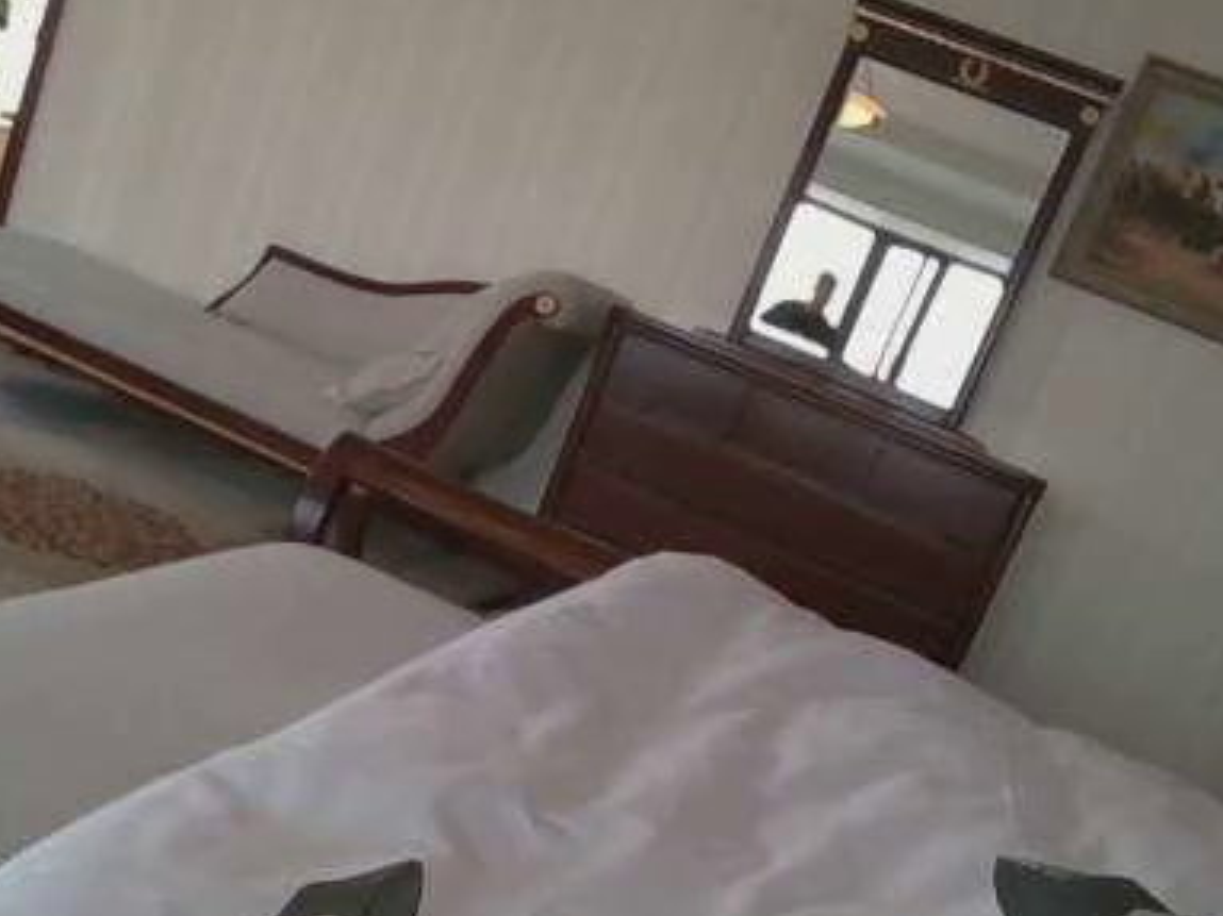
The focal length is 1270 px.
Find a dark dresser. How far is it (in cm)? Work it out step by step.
Pixel: (720, 451)
Opposite edges: (580, 410), (1003, 565)
Span in pixels = √((1003 − 580)² + (565 − 410)²) = 451 px
Physical span ≈ 109.9 cm
Depth = focal length × physical span ÷ span in pixels = 1270 × 109.9 ÷ 451 = 309.5 cm
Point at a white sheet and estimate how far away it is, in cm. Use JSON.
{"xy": [713, 789], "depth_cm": 89.6}
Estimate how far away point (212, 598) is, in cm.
137.7
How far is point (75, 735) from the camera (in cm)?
99.2
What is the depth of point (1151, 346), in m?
3.291
